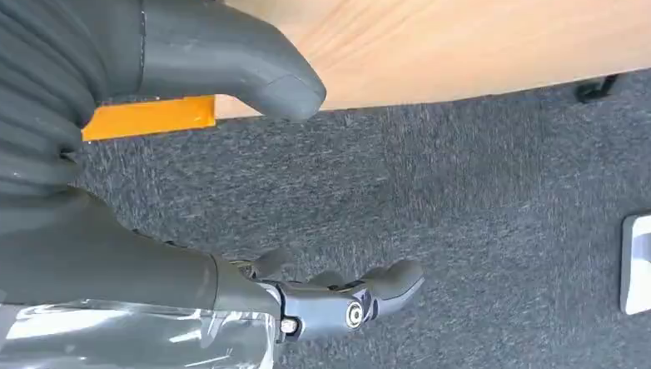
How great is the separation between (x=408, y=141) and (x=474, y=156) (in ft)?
0.716

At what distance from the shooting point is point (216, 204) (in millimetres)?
799

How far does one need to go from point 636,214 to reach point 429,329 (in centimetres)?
88.2

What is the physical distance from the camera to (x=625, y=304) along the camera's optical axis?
4.089ft

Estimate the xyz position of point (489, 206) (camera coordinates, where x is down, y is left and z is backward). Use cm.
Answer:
(6.5, -47.7, -103.8)

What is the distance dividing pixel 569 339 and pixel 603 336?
0.163 m

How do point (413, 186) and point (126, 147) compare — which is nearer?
point (126, 147)

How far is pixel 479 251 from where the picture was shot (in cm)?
104.4

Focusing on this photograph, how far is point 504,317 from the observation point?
1.103 metres

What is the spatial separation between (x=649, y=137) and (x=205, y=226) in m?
1.478

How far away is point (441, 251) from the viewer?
3.284ft

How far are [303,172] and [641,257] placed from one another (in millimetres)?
1241

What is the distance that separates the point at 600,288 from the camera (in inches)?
48.41

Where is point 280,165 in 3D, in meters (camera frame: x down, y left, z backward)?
(-0.044, 0.104, -0.832)

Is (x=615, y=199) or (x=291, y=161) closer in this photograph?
(x=291, y=161)

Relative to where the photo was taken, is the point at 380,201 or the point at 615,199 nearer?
the point at 380,201

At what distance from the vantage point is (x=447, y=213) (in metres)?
0.993

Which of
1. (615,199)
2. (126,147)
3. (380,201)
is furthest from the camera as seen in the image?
(615,199)

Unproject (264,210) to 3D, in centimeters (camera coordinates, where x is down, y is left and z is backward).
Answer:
(5.9, 14.1, -83.3)

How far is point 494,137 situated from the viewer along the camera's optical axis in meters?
1.016

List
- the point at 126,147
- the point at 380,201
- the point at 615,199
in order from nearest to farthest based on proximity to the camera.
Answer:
the point at 126,147 → the point at 380,201 → the point at 615,199

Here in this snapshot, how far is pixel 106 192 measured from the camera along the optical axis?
732 mm

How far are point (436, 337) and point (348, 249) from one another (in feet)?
1.311
